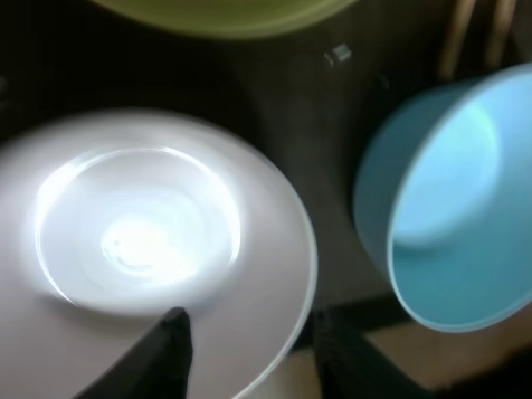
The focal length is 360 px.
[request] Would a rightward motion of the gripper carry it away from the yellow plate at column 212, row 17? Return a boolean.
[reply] true
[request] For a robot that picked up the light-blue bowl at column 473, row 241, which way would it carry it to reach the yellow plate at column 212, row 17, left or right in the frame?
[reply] left
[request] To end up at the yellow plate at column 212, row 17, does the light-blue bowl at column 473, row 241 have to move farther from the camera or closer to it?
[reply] closer
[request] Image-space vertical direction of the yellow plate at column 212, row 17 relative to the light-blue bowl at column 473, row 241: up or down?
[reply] up
